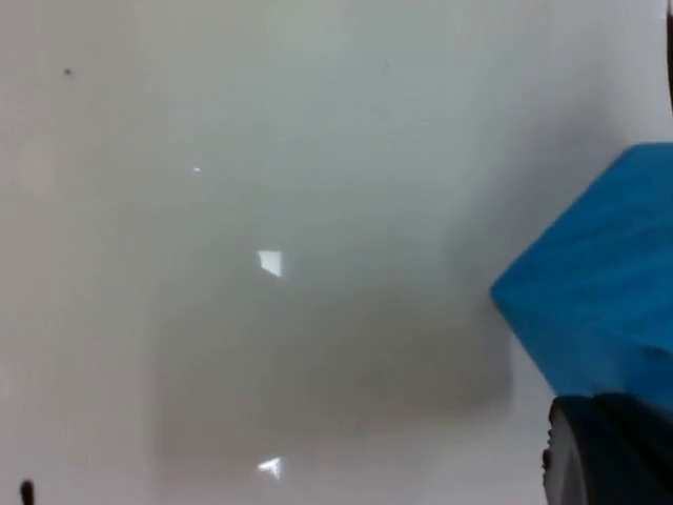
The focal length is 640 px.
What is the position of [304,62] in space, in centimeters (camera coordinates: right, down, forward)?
(-0.7, -3.8, 12.2)

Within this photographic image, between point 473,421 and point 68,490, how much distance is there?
0.085 m

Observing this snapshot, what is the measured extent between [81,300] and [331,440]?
5.6cm

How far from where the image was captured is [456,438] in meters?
0.146

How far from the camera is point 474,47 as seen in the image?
138 mm

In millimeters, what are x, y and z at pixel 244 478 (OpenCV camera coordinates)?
(-19, 42, 126)

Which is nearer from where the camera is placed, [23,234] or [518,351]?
[23,234]

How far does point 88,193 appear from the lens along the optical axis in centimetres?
10.9

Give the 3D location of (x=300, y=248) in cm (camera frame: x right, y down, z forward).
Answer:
(-0.8, -0.3, 12.6)

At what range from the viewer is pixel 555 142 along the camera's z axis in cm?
14.8

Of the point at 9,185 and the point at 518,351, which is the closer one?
the point at 9,185

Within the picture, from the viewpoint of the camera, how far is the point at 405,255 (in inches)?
5.33

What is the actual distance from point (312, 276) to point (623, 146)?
3.34 inches

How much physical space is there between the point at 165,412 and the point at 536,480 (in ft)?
0.300

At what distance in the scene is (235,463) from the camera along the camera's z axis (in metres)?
0.125

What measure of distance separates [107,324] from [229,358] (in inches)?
0.90

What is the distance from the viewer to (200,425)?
121mm

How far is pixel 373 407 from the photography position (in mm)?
136

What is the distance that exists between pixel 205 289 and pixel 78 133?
3.4 cm

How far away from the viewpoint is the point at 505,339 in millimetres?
148
